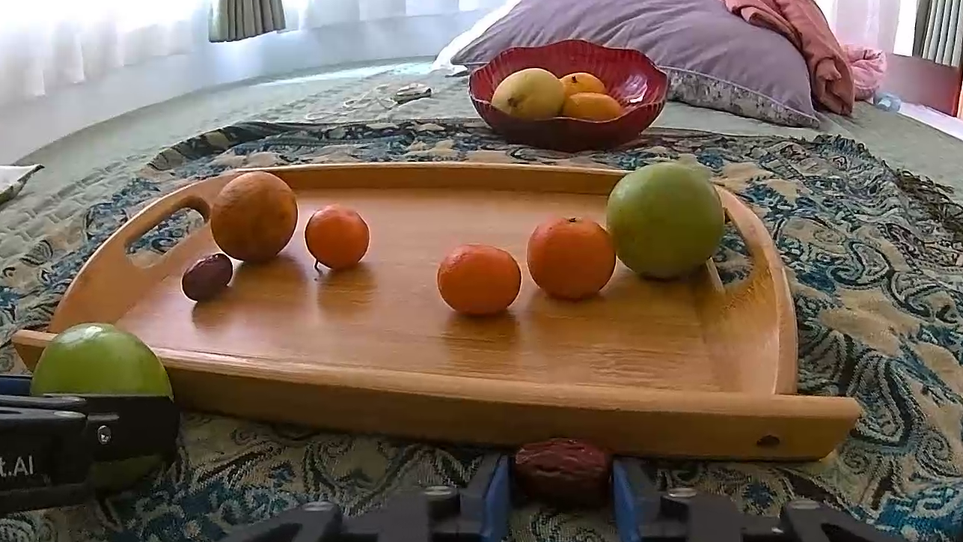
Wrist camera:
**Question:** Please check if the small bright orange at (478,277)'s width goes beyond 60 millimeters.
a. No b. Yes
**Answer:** a

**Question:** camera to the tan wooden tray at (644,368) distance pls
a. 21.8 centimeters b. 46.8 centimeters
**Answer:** a

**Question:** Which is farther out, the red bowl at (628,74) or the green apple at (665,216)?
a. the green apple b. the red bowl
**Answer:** b

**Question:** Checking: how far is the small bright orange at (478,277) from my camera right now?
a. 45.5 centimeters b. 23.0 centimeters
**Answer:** b

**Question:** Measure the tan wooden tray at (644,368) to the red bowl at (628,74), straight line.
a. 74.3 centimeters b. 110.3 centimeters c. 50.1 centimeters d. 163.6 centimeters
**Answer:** c

